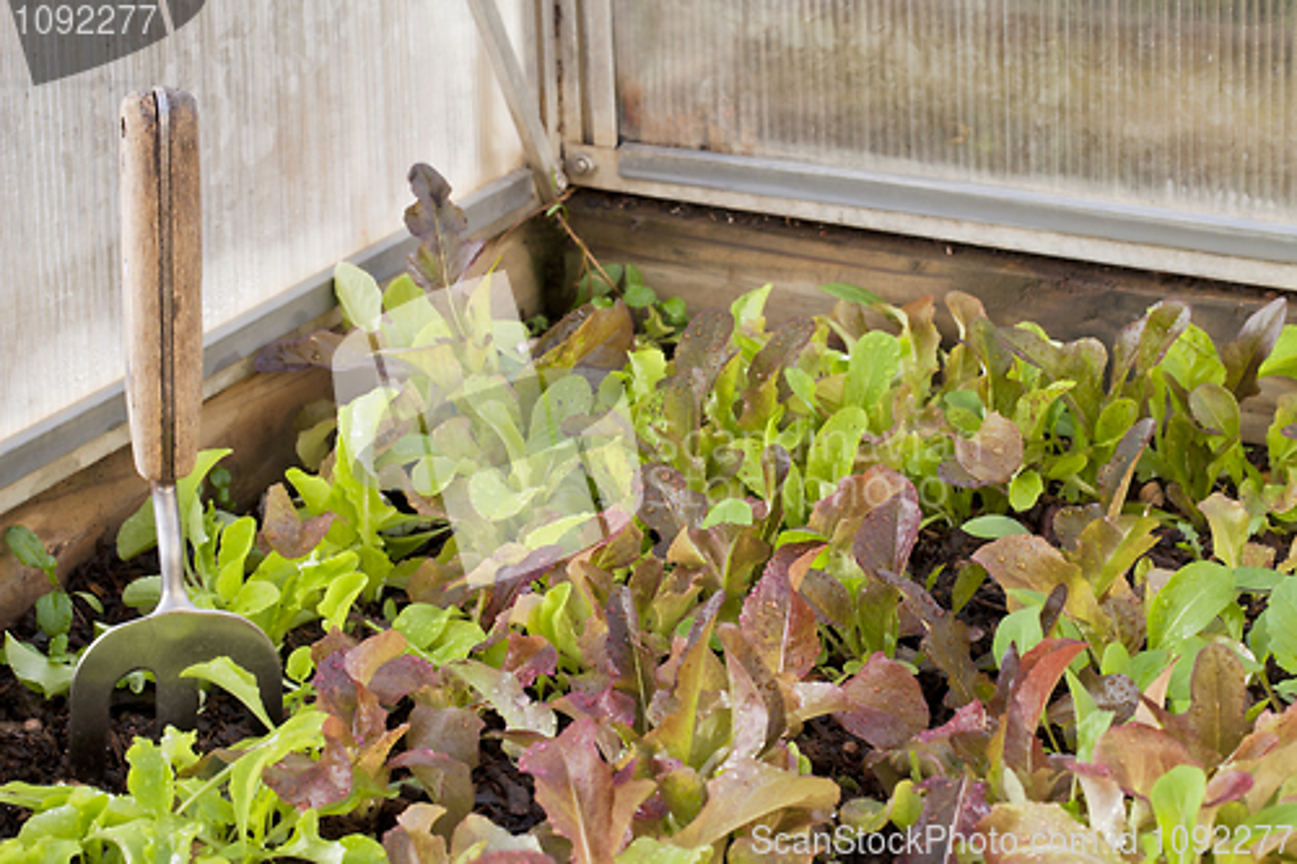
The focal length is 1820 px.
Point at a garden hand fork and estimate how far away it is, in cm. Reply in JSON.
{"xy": [164, 432], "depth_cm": 65.1}
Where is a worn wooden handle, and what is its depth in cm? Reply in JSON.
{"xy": [164, 281], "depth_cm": 63.6}
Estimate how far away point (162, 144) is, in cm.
61.7
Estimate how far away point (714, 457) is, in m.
0.795
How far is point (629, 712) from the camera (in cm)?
64.1
